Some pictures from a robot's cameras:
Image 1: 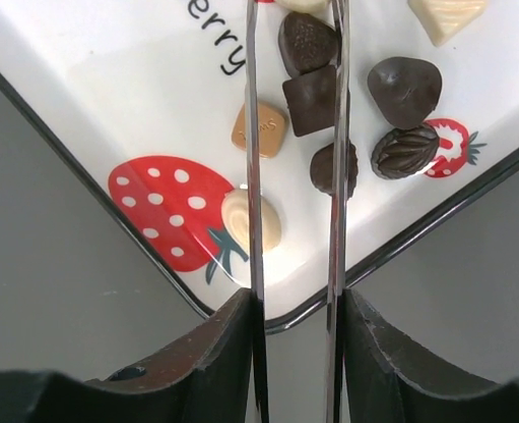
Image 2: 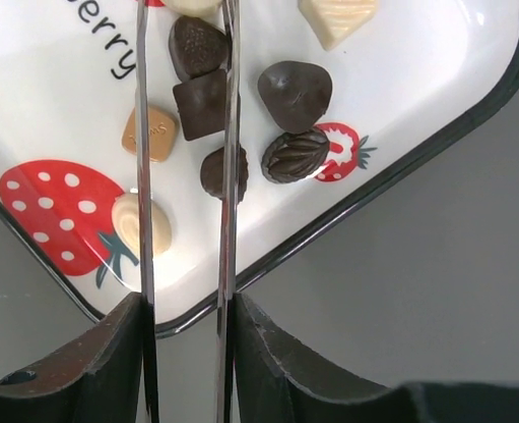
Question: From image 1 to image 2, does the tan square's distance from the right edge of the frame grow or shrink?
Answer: grow

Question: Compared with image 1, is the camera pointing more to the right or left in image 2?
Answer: right

